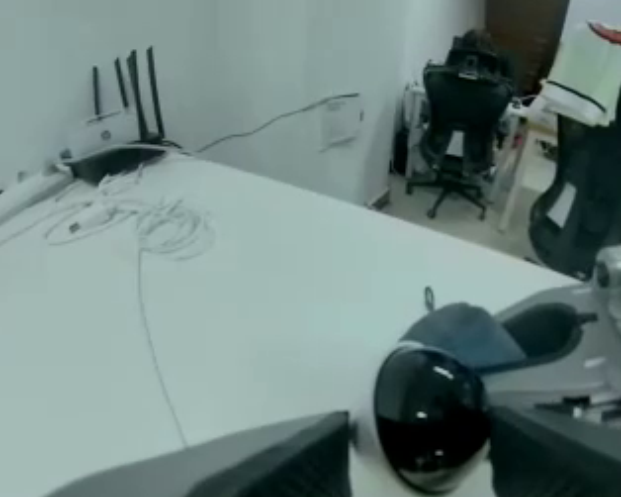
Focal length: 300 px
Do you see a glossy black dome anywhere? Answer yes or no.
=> yes
